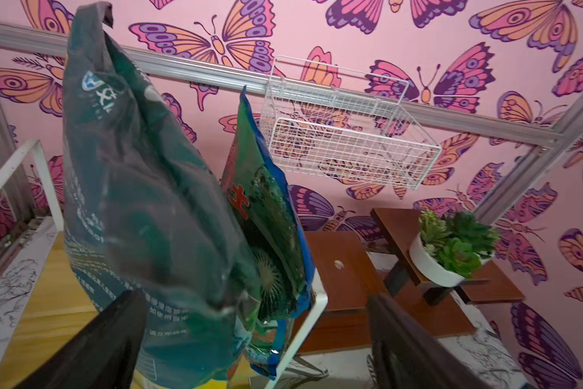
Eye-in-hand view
Question: Which direction in the image, down or up, should the potted succulent be moved toward the overhanging fertilizer bag at (x=254, y=181)?
[A] up [B] down
Answer: [A]

Question: If the gripper wants to line up with the potted succulent, which way should it move laterally?
[A] left [B] right
Answer: [B]

Question: Locate the potted succulent first; is the overhanging fertilizer bag at (x=254, y=181) on its left or right side in the image?
[A] right [B] left
Answer: [B]

Question: Is it true that advancing the gripper 270 mm would make its fingertips undershoot the overhanging fertilizer bag at (x=254, y=181)?
[A] No [B] Yes
Answer: [A]

